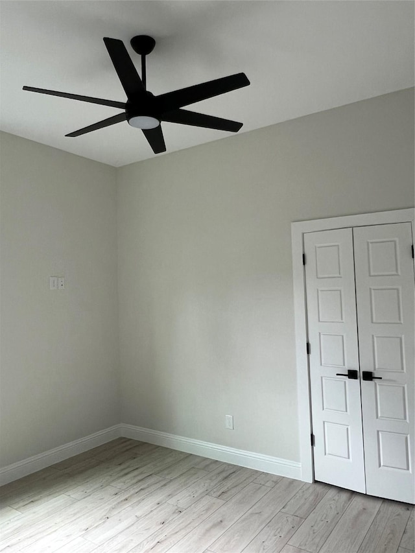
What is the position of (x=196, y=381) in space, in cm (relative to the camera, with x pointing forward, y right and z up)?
(389, -11, -99)

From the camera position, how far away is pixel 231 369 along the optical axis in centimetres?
368

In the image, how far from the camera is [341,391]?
3.11 metres

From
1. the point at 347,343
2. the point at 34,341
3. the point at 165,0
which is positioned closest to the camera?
the point at 165,0

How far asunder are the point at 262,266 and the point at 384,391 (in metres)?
1.34

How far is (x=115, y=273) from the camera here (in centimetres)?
452

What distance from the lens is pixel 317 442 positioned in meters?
3.21

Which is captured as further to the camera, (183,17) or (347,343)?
(347,343)

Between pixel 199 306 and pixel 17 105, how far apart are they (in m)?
2.21

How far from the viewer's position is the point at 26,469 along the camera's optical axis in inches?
138

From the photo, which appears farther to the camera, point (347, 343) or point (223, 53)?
point (347, 343)

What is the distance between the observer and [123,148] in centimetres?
399

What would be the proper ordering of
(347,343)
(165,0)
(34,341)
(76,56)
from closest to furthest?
1. (165,0)
2. (76,56)
3. (347,343)
4. (34,341)

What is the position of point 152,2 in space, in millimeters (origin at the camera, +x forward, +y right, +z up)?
(2039, -274, 1350)

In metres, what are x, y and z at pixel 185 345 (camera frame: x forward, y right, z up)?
(3.97, -0.21, -0.67)

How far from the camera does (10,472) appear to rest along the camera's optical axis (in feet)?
11.1

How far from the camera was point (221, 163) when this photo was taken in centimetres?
380

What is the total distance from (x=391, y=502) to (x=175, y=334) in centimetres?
223

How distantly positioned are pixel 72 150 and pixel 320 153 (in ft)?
7.70

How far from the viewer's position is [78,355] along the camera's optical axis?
13.3ft

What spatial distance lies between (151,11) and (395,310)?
2400 millimetres

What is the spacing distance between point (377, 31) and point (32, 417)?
3.80 metres

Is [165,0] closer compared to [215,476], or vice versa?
[165,0]
